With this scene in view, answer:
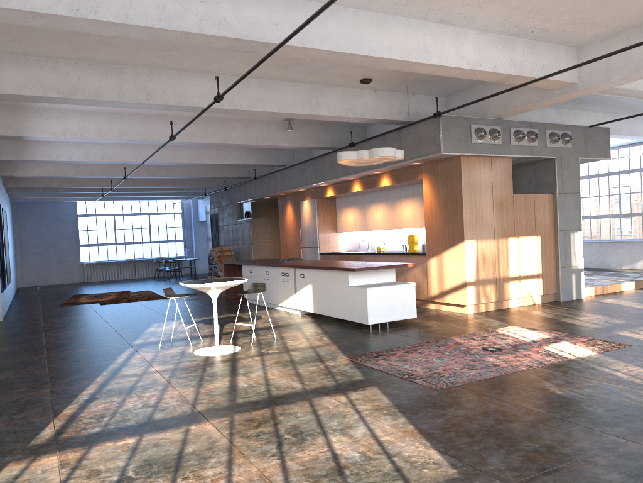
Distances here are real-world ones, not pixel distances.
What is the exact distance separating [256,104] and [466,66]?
3354 millimetres

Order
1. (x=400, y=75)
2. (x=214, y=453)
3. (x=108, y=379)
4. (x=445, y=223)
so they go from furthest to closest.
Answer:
1. (x=445, y=223)
2. (x=400, y=75)
3. (x=108, y=379)
4. (x=214, y=453)

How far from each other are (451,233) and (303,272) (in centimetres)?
276

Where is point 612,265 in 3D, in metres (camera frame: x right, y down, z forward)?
(8.34, 0.36, 17.35)

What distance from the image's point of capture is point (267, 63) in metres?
7.94

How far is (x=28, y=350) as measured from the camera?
8251mm

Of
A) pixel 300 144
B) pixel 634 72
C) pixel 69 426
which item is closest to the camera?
pixel 69 426

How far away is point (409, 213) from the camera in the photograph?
11744 millimetres

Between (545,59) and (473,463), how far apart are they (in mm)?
6126

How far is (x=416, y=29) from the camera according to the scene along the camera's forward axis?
6.60m

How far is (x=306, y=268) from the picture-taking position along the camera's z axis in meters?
9.82

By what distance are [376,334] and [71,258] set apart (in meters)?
20.5

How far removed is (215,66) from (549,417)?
252 inches

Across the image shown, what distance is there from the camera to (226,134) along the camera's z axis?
11.4 meters

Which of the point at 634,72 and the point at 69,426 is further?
the point at 634,72

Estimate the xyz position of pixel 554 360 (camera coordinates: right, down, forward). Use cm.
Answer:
(225, 115, 596)

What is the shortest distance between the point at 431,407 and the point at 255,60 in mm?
5464

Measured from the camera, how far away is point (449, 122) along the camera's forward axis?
30.1 ft

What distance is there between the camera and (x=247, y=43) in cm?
568

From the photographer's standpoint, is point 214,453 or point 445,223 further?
point 445,223

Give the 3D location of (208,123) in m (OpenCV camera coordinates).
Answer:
(-2.76, -2.62, 11.23)

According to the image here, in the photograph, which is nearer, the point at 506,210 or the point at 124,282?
the point at 506,210

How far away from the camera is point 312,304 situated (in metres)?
9.97
